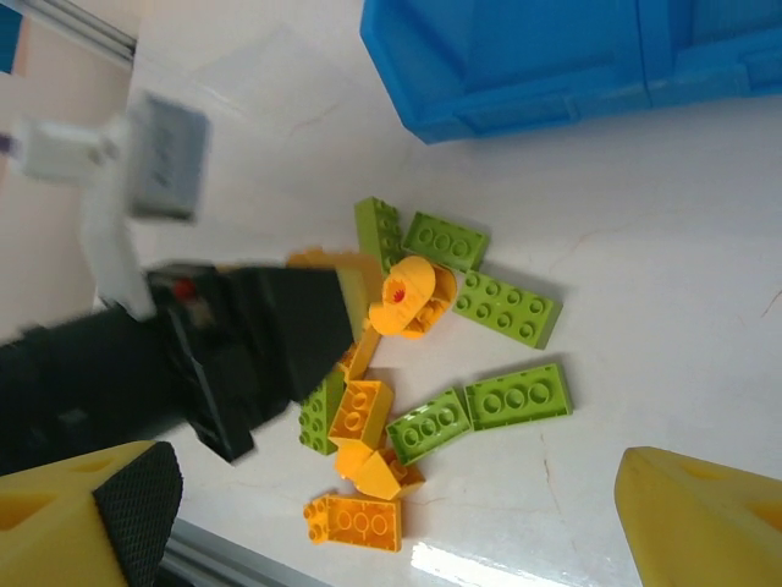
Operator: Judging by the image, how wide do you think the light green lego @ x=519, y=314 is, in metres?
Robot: 0.030
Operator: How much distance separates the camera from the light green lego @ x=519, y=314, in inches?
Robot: 11.9
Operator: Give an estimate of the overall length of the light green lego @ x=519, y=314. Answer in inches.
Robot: 2.5
